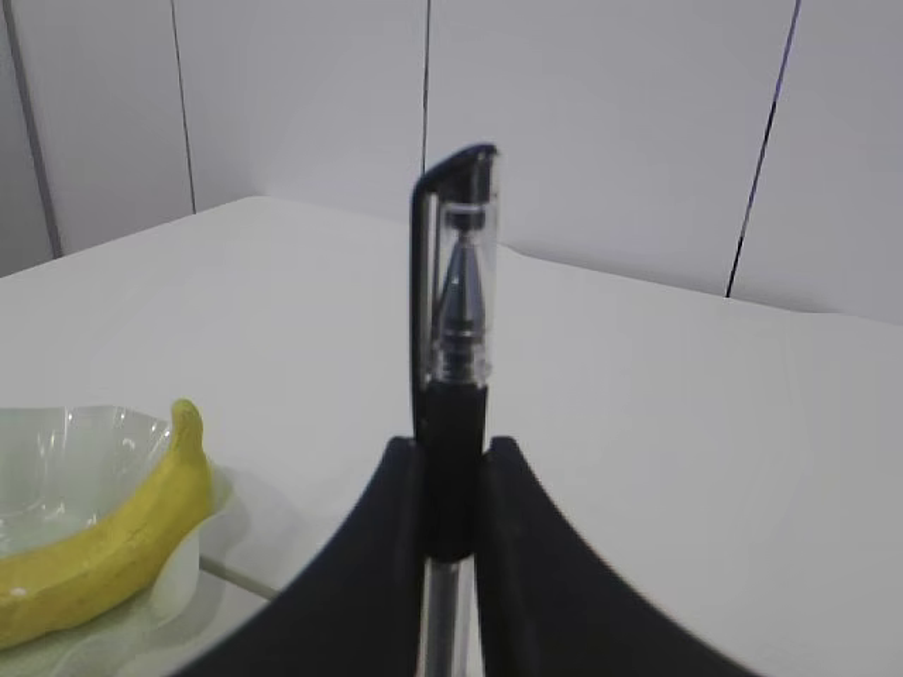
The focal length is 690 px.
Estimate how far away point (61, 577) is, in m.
0.330
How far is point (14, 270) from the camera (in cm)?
127.3
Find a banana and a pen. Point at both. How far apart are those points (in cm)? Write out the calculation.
Banana: pixel (61, 584), depth ≈ 32.8 cm
Pen: pixel (456, 196), depth ≈ 10.5 cm
Difference across the image ≈ 23.6 cm
Depth difference = 32.8 - 10.5 = 22.3 cm
Distance = sqrt(difference across the image^2 + depth difference^2) = sqrt(23.6^2 + 22.3^2) = 32.5 cm
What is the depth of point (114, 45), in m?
1.092
